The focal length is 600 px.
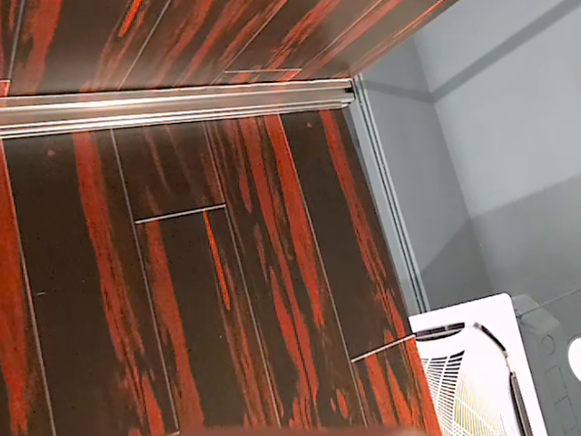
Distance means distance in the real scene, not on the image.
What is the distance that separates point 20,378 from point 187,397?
0.167 metres

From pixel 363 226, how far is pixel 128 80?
36.8cm

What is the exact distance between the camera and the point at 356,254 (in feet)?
2.866

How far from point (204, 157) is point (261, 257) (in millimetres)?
143

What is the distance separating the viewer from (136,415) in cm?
71.5

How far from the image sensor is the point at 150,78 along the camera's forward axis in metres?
0.741

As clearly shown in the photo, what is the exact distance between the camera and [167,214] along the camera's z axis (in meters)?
0.779

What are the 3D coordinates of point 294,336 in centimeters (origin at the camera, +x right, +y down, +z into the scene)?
(1.4, 14.1, 80.6)

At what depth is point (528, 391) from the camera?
7.390 ft

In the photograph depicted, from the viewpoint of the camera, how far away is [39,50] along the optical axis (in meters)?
0.615

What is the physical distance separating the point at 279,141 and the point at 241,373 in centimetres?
29.6

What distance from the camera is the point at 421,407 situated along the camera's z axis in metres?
0.855

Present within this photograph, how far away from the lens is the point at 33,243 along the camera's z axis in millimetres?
717

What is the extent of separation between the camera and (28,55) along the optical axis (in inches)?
24.51

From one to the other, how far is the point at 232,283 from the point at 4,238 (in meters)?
0.246

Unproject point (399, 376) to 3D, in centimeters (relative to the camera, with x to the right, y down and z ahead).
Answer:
(16.1, 20.7, 85.4)

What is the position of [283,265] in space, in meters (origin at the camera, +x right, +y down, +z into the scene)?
(0.000, 0.057, 0.824)
